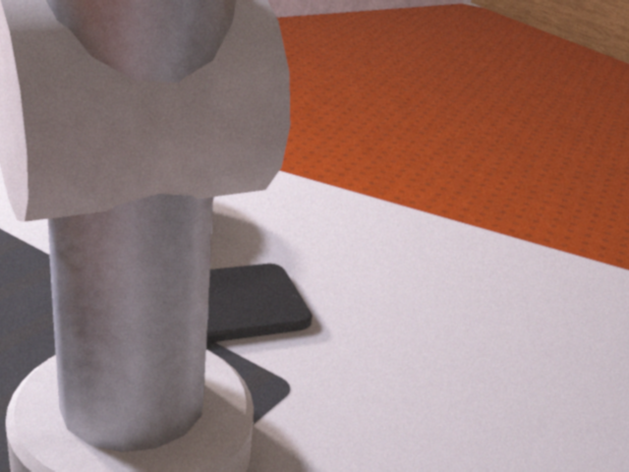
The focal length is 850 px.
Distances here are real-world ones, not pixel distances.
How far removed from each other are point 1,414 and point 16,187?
0.185 meters

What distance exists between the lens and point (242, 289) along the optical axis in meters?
0.580

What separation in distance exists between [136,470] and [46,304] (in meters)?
0.201

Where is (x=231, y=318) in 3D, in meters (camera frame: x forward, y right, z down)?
(0.550, -0.054, 0.053)

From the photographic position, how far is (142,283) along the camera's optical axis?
1.170 feet

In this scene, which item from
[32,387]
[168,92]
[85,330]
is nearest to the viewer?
[168,92]

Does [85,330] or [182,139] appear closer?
[182,139]

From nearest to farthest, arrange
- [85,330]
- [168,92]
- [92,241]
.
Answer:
[168,92] < [92,241] < [85,330]

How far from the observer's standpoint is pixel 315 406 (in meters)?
0.496

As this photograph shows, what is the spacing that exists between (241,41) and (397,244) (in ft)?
1.218

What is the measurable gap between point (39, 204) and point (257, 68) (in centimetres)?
9.7

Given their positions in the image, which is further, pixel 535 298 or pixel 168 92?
pixel 535 298

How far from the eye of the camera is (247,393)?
0.448 meters

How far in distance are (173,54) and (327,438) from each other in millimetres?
253

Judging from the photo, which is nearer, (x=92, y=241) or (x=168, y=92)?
(x=168, y=92)

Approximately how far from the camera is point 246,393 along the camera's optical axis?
1.466 feet

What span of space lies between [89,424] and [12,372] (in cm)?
12.3

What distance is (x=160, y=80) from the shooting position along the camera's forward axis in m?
0.309

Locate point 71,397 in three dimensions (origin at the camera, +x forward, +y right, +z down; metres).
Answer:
(0.396, -0.114, 0.076)

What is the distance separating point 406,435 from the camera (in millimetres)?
482

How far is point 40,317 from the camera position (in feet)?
1.784

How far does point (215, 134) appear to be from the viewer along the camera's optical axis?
1.064 feet

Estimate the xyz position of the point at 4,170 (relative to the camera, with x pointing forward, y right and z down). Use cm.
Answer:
(35.7, -13.1, -2.8)
